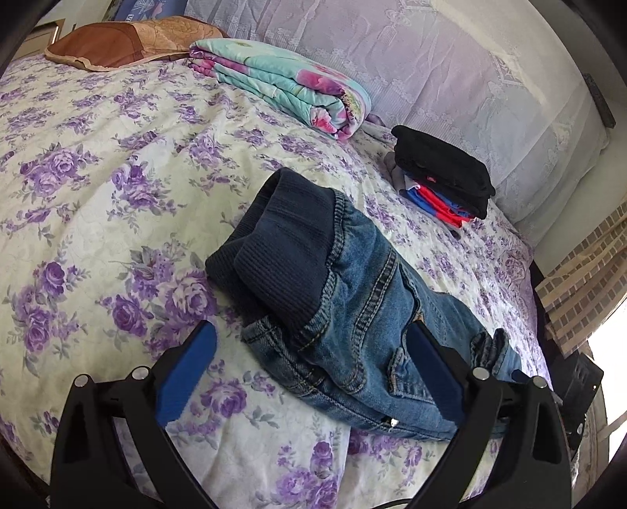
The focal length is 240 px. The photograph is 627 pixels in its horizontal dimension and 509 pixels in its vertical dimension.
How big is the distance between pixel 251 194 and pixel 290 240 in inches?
3.89

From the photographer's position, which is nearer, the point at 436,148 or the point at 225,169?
the point at 225,169

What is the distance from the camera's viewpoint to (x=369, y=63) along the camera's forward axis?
1.995ft

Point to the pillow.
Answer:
[114,45]

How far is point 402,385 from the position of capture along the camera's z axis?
4.44 inches

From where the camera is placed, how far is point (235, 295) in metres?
0.113

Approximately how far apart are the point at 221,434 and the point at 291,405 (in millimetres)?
38

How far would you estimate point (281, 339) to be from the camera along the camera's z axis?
0.104 m

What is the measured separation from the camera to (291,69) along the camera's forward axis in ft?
1.250

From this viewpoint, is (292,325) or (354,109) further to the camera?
(354,109)

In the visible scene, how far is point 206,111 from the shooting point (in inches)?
10.05

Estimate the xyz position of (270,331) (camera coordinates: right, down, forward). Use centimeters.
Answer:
(-1.8, 3.3, 10.4)

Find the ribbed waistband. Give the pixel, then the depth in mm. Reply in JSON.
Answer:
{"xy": [274, 251], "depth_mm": 106}

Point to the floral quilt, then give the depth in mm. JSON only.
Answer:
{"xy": [286, 86], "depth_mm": 399}

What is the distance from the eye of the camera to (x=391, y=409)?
0.101 metres

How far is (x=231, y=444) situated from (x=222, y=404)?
0.019 meters

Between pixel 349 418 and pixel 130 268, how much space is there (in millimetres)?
137

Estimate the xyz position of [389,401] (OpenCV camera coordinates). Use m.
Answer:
(0.039, 0.072, 0.101)

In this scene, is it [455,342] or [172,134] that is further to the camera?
[455,342]

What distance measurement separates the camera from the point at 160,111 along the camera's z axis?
20.3 cm
